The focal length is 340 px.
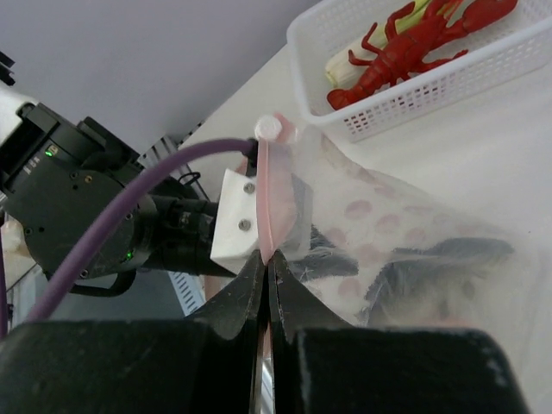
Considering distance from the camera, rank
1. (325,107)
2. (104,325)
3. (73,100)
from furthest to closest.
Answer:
(73,100) → (325,107) → (104,325)

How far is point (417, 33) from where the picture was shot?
0.47m

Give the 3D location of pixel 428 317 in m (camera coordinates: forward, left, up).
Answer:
(0.355, -0.161, -0.114)

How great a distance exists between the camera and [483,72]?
40.8 centimetres

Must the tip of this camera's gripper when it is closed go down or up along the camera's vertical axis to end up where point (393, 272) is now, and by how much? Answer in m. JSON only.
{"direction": "down", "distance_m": 0.049}

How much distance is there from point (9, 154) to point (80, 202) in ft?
0.28

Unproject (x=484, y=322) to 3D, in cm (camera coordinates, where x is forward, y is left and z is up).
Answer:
(34.0, -21.2, -11.4)

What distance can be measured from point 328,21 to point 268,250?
556 millimetres

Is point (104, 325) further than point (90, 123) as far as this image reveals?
No

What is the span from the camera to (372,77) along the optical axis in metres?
0.49

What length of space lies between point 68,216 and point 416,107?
0.43m

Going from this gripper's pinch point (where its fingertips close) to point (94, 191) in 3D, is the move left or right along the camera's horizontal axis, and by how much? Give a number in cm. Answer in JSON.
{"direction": "left", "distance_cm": 10.2}

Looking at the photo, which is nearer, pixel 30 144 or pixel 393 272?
pixel 30 144

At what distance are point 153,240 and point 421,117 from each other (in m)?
0.42

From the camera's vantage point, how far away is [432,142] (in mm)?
461

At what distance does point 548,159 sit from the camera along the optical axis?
1.246 feet

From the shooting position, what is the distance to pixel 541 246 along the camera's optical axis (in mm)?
347

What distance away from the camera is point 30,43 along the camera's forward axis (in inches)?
23.28

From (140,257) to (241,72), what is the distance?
0.70 m

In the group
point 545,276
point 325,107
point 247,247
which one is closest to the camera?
point 247,247

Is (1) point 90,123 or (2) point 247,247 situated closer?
(2) point 247,247

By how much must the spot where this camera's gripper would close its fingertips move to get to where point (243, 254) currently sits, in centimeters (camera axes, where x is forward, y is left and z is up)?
(1.9, 1.2, -0.2)

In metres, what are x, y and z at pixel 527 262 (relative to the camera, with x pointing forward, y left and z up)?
(0.346, -0.261, -0.055)

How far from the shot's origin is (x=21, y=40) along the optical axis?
582 mm

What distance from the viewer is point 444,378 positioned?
0.03 meters

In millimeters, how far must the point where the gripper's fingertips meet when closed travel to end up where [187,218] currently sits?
106

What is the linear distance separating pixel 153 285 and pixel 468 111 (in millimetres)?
572
